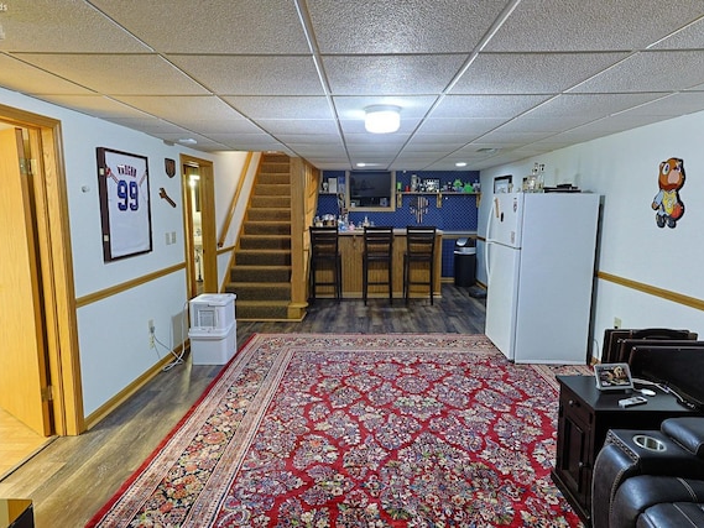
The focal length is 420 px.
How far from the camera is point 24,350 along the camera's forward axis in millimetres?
2747

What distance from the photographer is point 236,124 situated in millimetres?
3140

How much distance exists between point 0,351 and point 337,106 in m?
2.81

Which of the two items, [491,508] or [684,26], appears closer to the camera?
[684,26]

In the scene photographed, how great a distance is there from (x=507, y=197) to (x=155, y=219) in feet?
10.9

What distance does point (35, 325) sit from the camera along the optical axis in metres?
2.66

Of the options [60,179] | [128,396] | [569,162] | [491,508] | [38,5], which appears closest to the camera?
[38,5]

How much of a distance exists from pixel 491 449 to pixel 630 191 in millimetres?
2388

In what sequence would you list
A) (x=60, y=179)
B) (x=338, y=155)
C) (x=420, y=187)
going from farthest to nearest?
(x=420, y=187) > (x=338, y=155) > (x=60, y=179)

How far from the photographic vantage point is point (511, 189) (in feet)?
18.4

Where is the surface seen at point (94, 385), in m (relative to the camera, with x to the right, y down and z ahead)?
(-1.79, 0.84, 2.91)

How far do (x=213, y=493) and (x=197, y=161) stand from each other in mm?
3690

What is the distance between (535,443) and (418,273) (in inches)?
161

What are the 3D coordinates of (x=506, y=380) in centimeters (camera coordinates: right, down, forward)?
(131, 98, 350)

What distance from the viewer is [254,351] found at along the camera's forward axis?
4.22 m

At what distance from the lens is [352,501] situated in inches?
81.7

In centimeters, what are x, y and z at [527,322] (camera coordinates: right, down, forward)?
(163, 54, 384)

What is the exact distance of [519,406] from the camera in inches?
120

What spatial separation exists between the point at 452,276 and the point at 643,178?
16.0ft

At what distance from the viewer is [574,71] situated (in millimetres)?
1876

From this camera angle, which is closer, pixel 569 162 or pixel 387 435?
pixel 387 435

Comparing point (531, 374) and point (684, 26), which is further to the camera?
point (531, 374)

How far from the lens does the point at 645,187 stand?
320cm
